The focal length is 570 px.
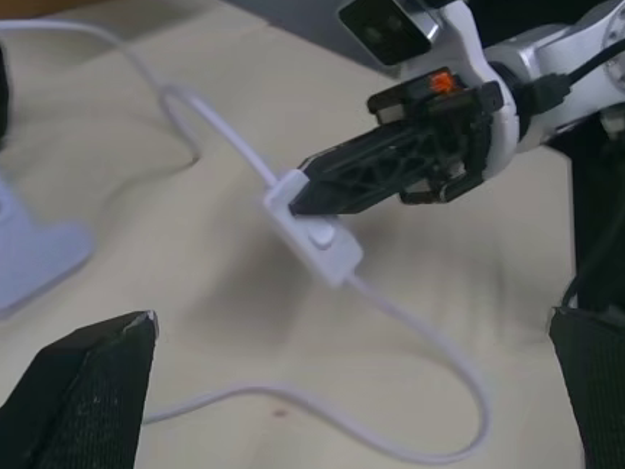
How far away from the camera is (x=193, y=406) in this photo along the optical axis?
252 millimetres

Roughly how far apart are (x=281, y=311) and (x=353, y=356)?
4.7 cm

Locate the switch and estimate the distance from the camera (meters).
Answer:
[316, 227], 0.250 meters

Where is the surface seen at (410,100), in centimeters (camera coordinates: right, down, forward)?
(4.5, -6.2, 27.0)

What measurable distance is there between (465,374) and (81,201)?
9.57 inches

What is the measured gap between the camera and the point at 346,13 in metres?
0.28

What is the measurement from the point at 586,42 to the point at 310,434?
25.2 centimetres

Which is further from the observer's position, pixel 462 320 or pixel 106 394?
pixel 462 320

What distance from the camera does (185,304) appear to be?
11.72 inches

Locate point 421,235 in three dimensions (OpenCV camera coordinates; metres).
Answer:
(0.080, 0.001, 0.421)

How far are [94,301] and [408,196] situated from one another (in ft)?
0.55

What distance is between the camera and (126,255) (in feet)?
1.02

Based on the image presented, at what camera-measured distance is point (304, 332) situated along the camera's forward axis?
12.13 inches

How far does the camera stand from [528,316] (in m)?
0.39

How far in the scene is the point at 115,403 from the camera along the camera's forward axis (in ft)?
0.26

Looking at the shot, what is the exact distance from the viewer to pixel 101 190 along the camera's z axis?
0.34 meters

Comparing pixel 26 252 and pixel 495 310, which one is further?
pixel 495 310

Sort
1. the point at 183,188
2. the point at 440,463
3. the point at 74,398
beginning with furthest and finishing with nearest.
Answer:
the point at 183,188 → the point at 440,463 → the point at 74,398
